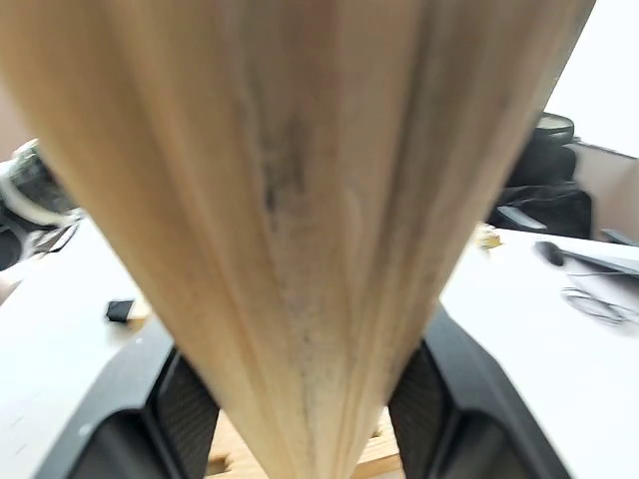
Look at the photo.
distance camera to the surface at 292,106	40 mm
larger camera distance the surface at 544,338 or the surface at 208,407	the surface at 544,338
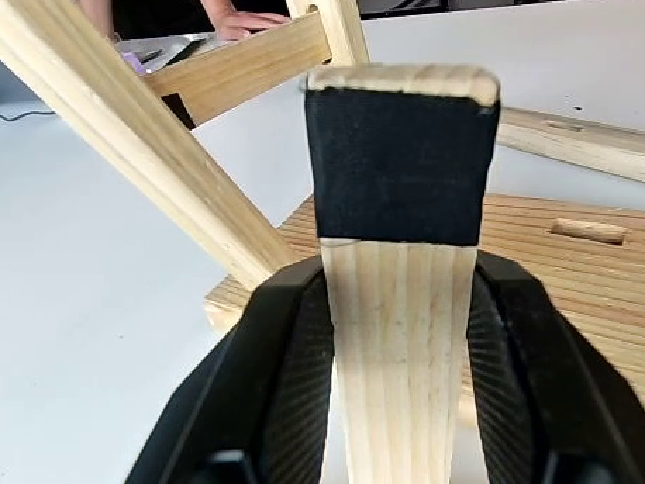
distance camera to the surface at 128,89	155 mm
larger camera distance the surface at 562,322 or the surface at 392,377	the surface at 392,377
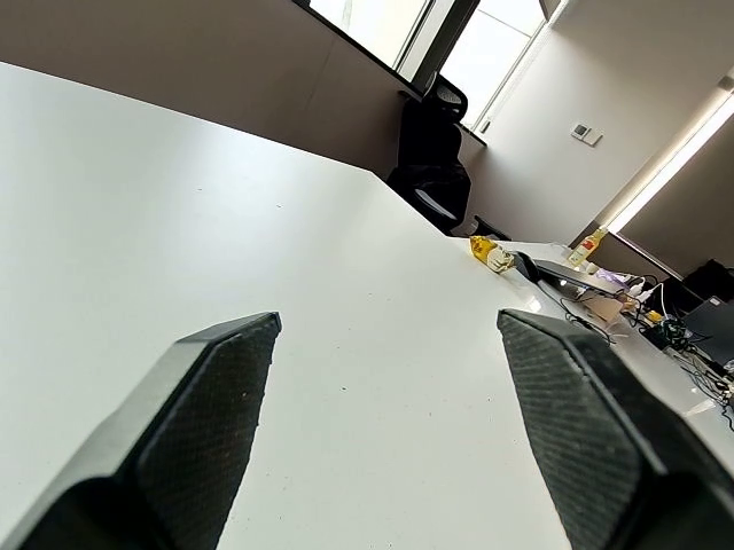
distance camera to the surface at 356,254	402 mm
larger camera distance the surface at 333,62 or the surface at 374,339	the surface at 333,62
